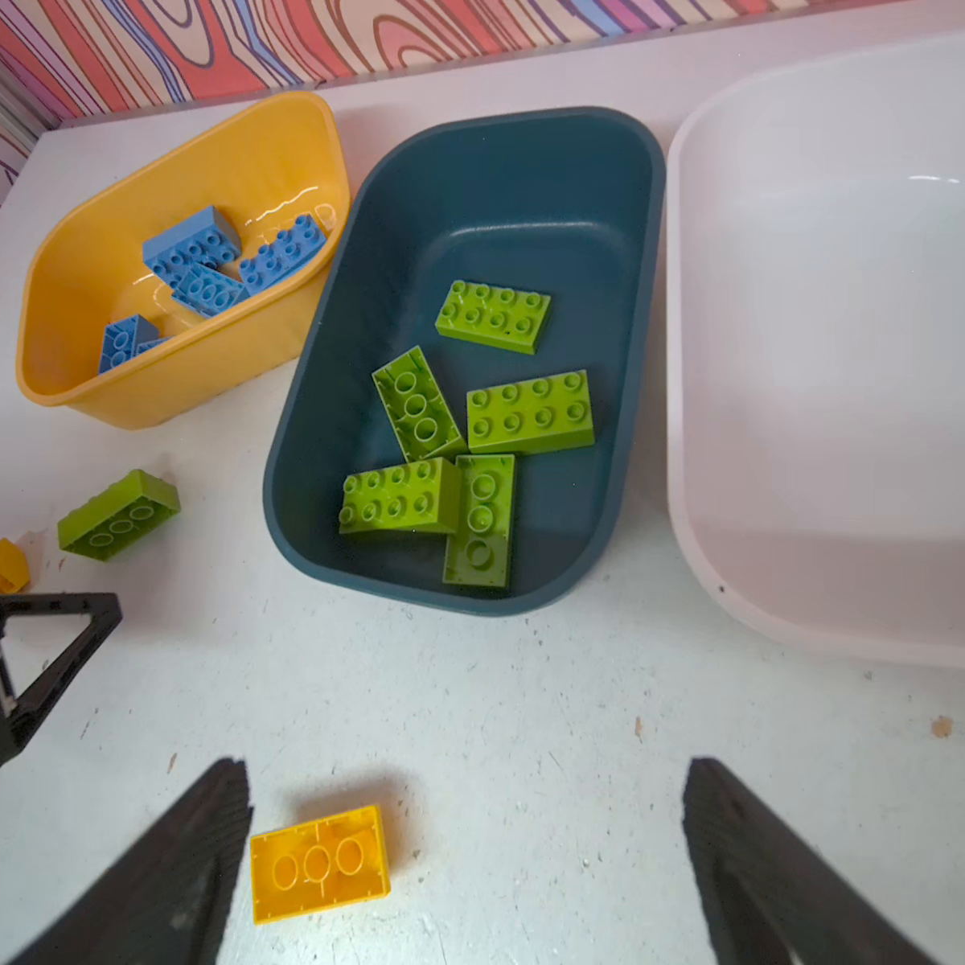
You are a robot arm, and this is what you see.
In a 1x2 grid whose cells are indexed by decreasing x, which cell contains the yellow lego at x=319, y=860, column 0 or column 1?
column 1

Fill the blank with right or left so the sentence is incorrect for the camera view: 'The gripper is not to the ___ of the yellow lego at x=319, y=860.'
right

